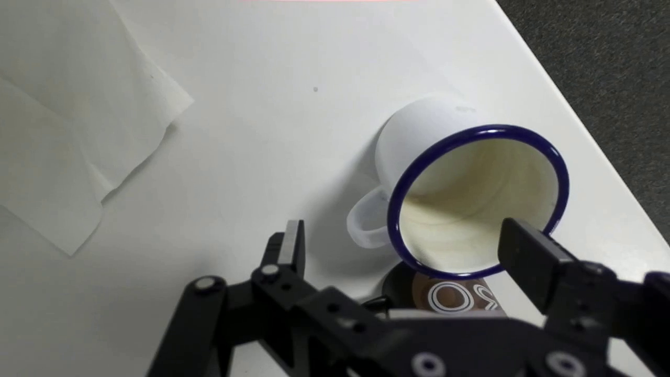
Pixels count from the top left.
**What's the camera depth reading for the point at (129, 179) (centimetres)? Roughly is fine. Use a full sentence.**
Measured from the camera, the point at (129, 179) is 25 cm away.

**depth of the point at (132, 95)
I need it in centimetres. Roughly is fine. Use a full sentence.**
The point at (132, 95) is at a depth of 22 cm.

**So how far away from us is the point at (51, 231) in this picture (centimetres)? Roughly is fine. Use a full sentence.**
The point at (51, 231) sits 26 cm from the camera.

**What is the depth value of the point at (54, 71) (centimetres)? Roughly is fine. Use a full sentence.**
From where the picture was taken, the point at (54, 71) is about 21 cm away.

